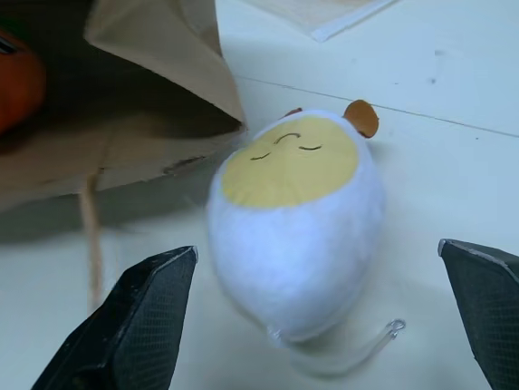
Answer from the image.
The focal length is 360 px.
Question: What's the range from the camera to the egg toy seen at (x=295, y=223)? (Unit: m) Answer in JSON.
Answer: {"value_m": 0.113}

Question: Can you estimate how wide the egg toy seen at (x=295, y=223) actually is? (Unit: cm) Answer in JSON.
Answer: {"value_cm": 6.6}

